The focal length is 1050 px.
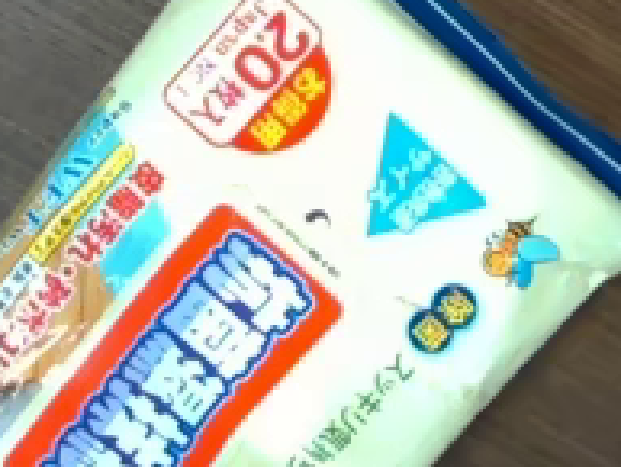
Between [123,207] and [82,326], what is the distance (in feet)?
0.099

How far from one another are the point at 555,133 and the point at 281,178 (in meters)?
0.069

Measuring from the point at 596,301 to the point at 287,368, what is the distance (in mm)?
88

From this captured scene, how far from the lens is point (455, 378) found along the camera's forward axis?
262 millimetres

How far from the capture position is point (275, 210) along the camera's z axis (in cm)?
25.7

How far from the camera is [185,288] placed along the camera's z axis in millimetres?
253

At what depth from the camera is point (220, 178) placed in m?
0.254

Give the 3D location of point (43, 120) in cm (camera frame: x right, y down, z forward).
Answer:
(-7.2, -3.1, 28.0)

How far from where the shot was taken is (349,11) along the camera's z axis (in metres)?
0.257

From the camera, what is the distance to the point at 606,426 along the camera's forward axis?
290 millimetres

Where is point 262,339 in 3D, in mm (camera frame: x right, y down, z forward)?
(-12, 26, 257)

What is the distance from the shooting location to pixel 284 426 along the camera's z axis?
0.852ft

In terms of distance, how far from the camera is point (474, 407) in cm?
26.7

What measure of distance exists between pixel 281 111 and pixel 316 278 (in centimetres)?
4.2

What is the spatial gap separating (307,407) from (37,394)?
0.215 feet

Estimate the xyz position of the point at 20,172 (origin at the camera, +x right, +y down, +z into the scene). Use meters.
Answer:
(-0.079, -0.017, 0.282)

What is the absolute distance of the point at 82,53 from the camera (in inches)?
10.93
